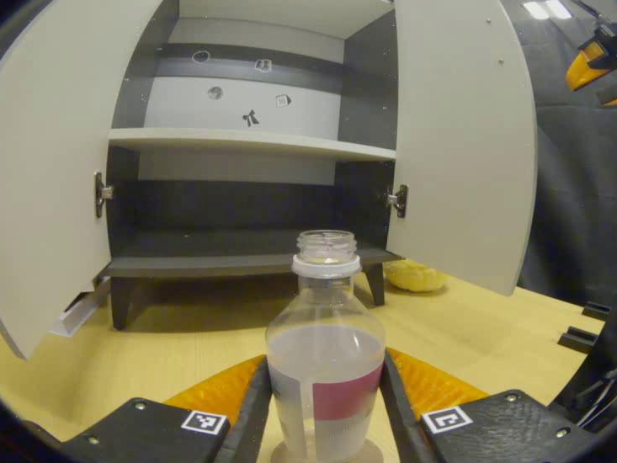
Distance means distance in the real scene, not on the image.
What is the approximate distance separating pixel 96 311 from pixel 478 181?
645 mm

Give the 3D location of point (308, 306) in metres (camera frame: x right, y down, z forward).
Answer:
(0.000, 0.039, 0.119)

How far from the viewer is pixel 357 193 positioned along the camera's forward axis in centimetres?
57.9

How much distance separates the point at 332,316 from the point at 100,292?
1.544 feet

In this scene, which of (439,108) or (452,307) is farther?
(452,307)

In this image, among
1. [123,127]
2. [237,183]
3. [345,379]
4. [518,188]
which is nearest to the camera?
[345,379]

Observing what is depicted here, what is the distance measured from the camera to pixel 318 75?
609 millimetres

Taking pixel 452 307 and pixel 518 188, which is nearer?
pixel 518 188

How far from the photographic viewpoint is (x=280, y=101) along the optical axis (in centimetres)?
59.6

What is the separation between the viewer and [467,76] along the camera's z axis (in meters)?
0.276

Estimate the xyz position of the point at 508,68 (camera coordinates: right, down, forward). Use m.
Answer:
(0.261, -0.238, 0.212)

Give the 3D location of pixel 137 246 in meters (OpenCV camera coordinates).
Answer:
(-0.286, 0.031, 0.386)

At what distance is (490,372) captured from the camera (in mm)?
268

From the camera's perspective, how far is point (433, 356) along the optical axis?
326mm

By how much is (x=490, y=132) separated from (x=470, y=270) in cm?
21.6

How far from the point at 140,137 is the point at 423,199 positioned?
42.1 centimetres

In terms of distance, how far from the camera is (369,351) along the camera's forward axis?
11.1 centimetres

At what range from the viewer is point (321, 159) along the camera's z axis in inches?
23.76

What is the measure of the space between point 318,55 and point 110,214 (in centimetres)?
66.6

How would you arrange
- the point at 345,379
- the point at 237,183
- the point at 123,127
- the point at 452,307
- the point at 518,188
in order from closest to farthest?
the point at 345,379, the point at 518,188, the point at 123,127, the point at 452,307, the point at 237,183

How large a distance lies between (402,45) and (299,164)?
392mm

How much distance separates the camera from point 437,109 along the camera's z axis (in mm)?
347

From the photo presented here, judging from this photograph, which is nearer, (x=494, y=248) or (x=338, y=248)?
(x=338, y=248)
